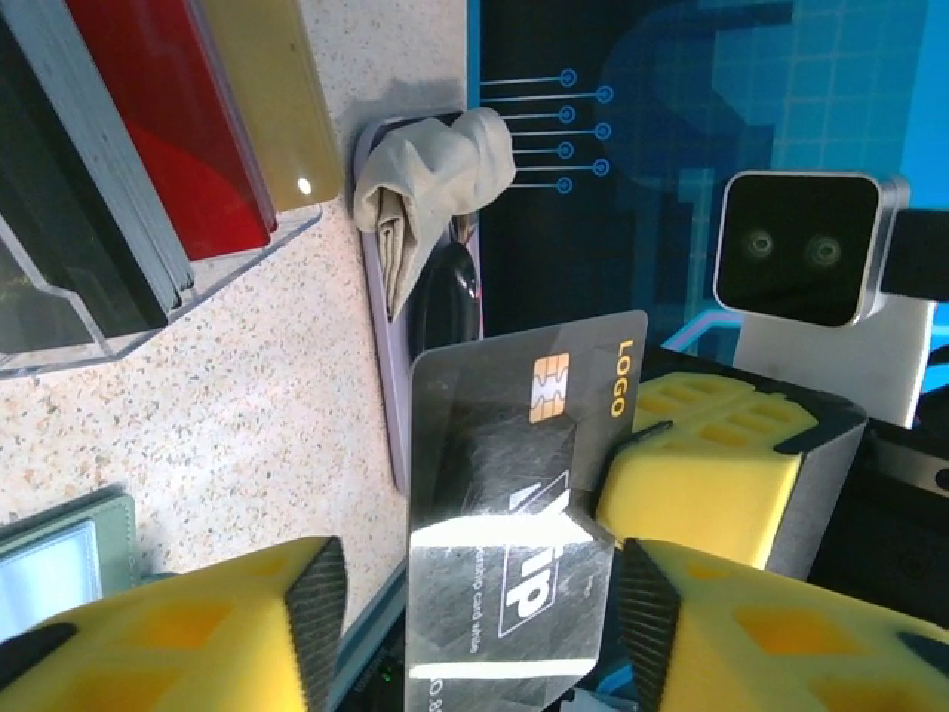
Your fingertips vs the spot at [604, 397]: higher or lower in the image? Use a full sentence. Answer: In the image, the fingertips appear lower than the spot at [604, 397].
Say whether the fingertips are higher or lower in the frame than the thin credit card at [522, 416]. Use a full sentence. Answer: In the frame, the fingertips appear lower than the thin credit card at [522, 416].
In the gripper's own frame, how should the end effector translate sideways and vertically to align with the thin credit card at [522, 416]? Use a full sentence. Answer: In the tool frame, pointing the fingers straight at the thin credit card at [522, 416] calls for a shift of 6 mm to the right and 21 mm up.
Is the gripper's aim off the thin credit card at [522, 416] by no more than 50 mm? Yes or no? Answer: yes
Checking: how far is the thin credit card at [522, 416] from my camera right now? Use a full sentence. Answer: The depth of the thin credit card at [522, 416] is 95 mm.
